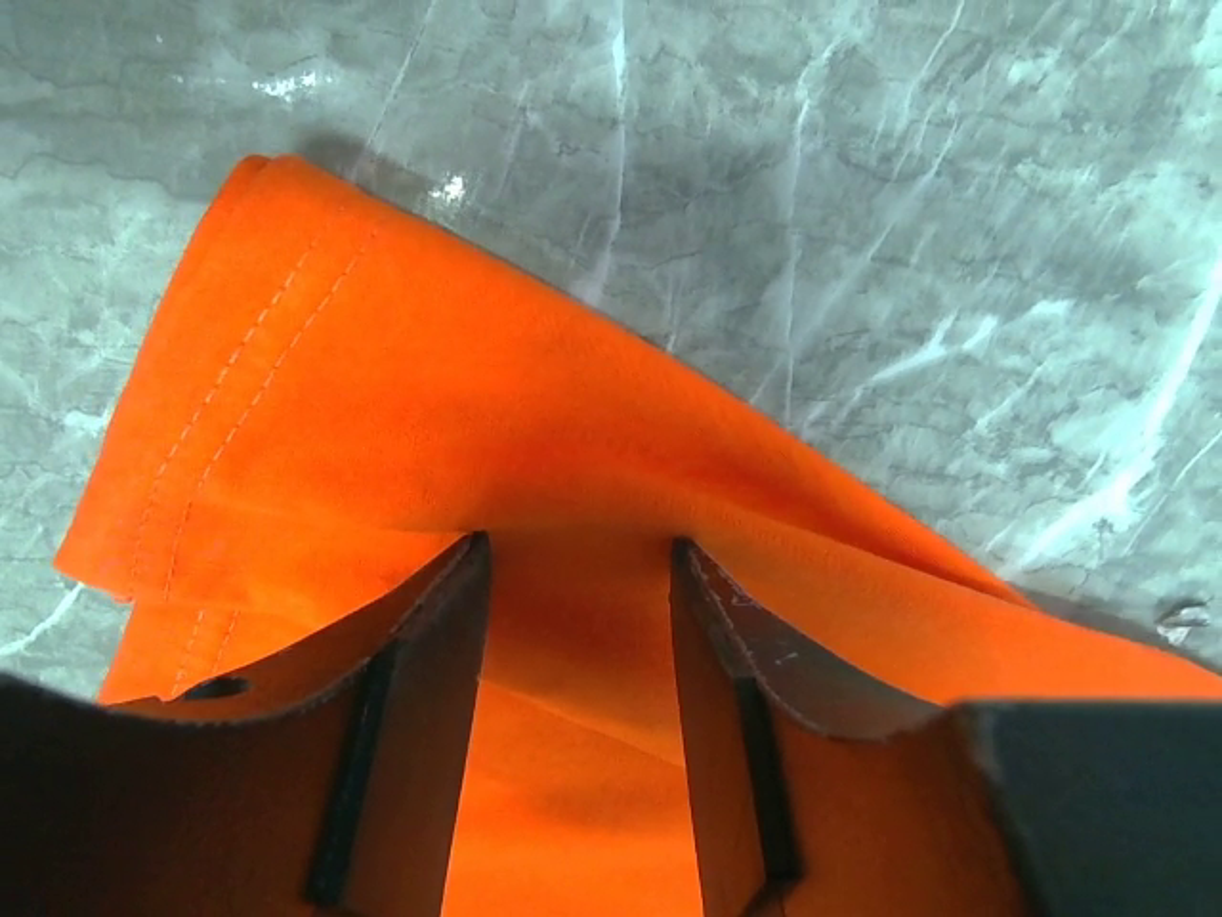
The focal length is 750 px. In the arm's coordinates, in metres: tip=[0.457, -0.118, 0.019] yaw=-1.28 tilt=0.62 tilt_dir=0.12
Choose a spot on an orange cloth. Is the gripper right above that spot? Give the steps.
Orange cloth: at (358, 392)
Where the gripper would land: (578, 551)
Error right in the picture ~ -0.040 m
Error up in the picture ~ 0.033 m
Picture right, in the arm's axes = (cos(yaw), sin(yaw)) = (cos(-1.28), sin(-1.28)) = (0.287, -0.958)
Picture up, in the arm's axes = (-sin(yaw), cos(yaw)) = (0.958, 0.287)
Move = error right * picture right + error up * picture up = -0.040 * (0.287, -0.958) + 0.033 * (0.958, 0.287) = (0.020, 0.048) m
Target = tip + move = (0.457, -0.118) + (0.020, 0.048) = (0.477, -0.070) m
Length of the move = sqrt(0.020**2 + 0.048**2) = 0.052 m
Lined up (within 0.02 m)? 0.052 >= 0.02, so no
